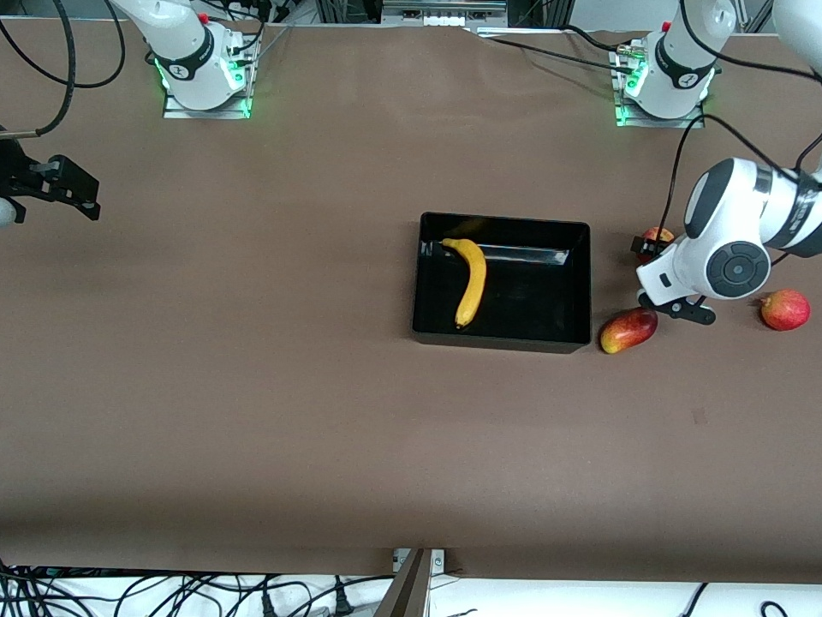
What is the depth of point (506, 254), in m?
1.143
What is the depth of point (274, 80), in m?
1.287
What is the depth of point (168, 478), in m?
1.008
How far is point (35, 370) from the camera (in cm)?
107.1
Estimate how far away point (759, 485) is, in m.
1.007
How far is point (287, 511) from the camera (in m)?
0.989
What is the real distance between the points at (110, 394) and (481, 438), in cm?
70.3
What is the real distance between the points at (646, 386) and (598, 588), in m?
0.369
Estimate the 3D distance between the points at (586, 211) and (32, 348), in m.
1.145
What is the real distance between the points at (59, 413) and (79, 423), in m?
0.045
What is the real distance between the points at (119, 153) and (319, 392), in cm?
71.1
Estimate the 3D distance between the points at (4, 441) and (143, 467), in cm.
26.8
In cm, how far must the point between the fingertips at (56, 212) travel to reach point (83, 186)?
8.5
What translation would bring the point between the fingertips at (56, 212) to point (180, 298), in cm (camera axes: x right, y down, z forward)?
-4.4, 9.7, 43.5
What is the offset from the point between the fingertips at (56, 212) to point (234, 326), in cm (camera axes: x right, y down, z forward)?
7.0, 15.2, 41.9
